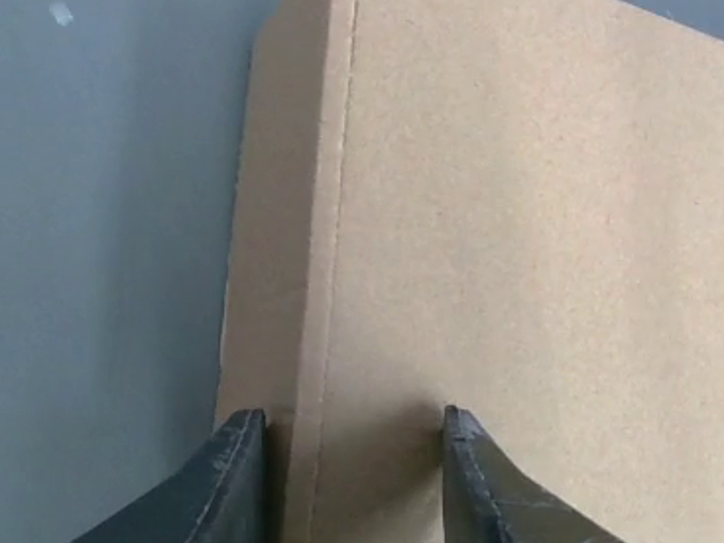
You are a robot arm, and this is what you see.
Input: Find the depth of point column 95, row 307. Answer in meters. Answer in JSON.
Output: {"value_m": 0.178}
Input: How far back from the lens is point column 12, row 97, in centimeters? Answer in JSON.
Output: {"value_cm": 17.7}
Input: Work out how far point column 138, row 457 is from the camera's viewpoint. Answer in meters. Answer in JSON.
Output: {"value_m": 0.177}
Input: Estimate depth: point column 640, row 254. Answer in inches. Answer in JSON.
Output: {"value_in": 6.9}
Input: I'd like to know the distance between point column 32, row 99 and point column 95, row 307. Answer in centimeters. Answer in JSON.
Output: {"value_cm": 5.0}
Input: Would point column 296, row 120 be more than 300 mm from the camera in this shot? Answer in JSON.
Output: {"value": false}
